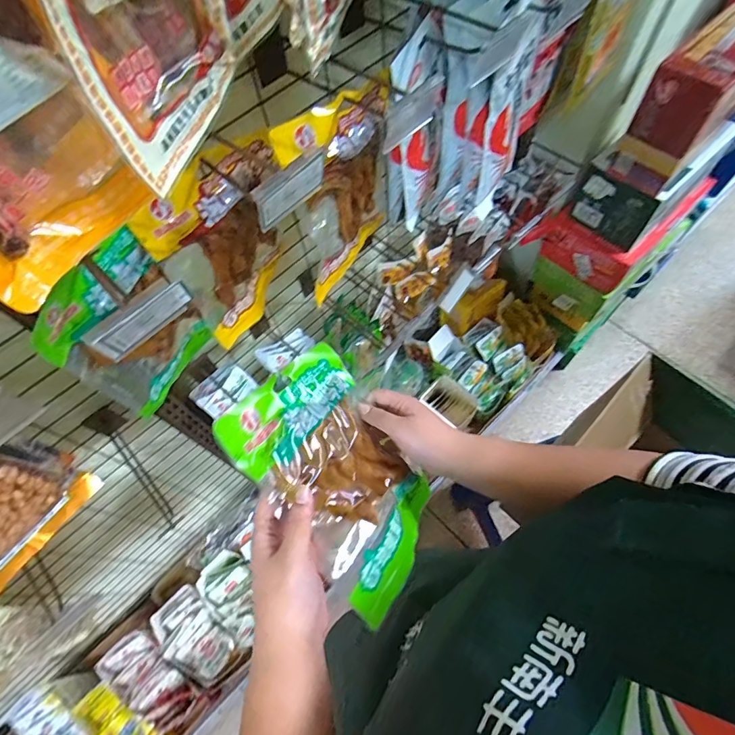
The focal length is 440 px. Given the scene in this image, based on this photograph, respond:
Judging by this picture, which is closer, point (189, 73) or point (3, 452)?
point (189, 73)

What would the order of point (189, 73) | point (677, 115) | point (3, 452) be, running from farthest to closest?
point (677, 115), point (3, 452), point (189, 73)

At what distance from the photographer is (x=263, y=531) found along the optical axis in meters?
0.353

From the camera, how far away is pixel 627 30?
66.8cm

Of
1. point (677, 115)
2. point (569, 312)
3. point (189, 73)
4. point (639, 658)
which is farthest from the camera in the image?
point (569, 312)

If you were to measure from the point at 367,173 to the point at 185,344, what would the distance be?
0.967ft

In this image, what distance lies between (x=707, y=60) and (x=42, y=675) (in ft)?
5.741

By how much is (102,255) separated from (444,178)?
1.636ft

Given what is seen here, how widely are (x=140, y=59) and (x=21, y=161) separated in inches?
3.92

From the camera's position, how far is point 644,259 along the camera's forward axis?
3.519 feet

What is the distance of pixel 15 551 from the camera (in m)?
0.466

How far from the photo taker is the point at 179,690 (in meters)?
0.955

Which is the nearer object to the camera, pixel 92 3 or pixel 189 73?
pixel 92 3

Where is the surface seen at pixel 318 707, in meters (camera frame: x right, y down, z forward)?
(-0.033, 0.227, 0.294)

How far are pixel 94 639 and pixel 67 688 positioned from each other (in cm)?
9.9

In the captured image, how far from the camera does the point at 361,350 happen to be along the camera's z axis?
770 millimetres

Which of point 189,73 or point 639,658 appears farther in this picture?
point 189,73

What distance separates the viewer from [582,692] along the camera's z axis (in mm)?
206

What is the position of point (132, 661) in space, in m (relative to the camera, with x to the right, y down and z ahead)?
(-0.509, 0.637, 0.954)

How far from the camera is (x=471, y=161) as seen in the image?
614 mm

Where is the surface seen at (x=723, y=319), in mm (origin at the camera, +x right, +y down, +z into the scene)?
(1313, -178, 1623)

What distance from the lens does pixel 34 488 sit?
1.467ft

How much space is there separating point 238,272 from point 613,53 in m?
0.720
